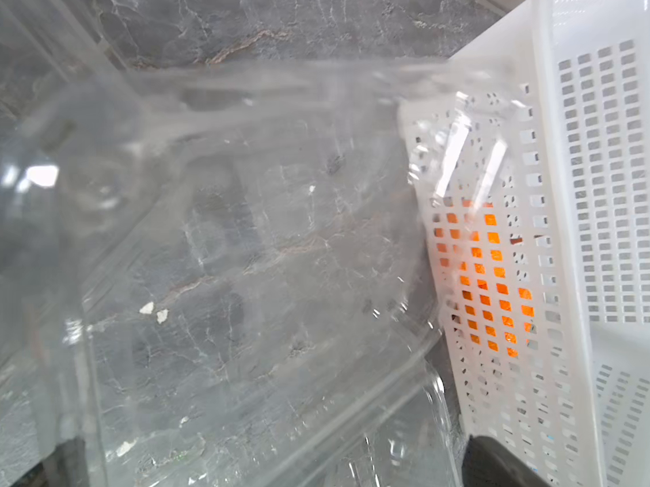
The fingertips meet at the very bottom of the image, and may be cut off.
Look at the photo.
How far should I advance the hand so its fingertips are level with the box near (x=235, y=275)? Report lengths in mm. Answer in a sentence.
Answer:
The forward offset of the box near (x=235, y=275) from the gripper's fingertips along the gripper's axis is 103 millimetres.
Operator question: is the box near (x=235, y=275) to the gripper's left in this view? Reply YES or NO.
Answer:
YES
